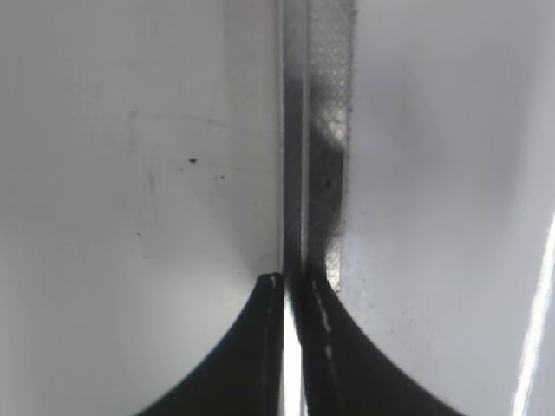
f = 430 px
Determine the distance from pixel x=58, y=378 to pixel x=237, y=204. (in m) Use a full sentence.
The 3D distance between pixel x=58, y=378 and pixel x=237, y=204 comes to 0.085 m.
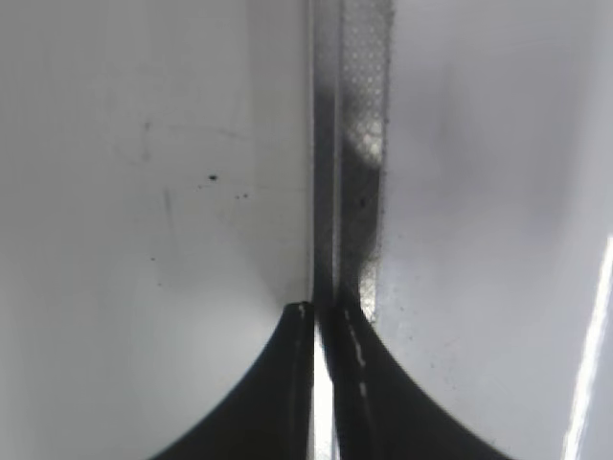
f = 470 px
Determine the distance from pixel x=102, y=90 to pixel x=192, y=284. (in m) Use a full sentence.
The 3D distance between pixel x=102, y=90 and pixel x=192, y=284 comes to 0.053 m.
